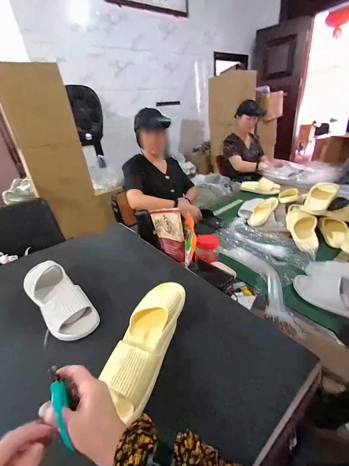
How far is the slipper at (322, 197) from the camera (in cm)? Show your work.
Edge pixels: (327, 182), (312, 214)
Actual size parallel to the image plane: about 16.2 cm
Size in the image = sqrt((327 - 312)^2 + (214 - 182)^2) = 35 px
Focal length: about 210 px
Distance from the camera = focal length * actual size / size in the image = 210 * 16.2 / 35 = 97.2 cm
